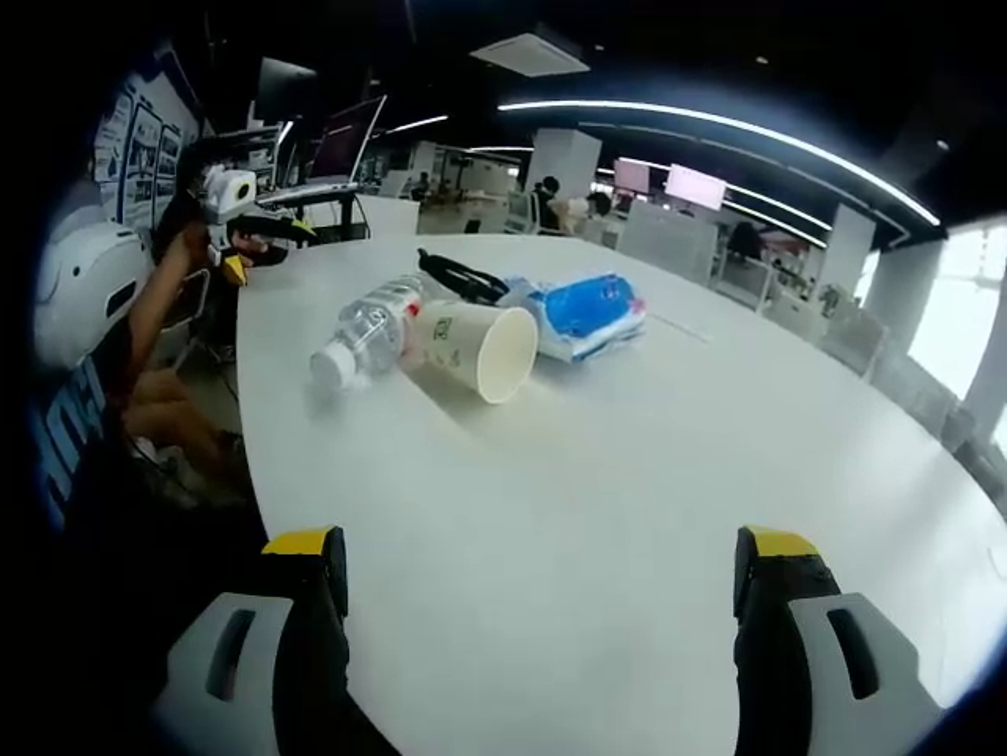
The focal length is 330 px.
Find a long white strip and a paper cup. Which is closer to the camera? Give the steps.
Long white strip: at (689, 114), depth ≈ 273.5 cm
Paper cup: at (483, 345), depth ≈ 21.5 cm
Comparison: 21.5 < 273.5
Closer: paper cup
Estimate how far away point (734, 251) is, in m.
2.181
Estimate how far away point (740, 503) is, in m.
0.204
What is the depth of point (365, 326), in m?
0.235
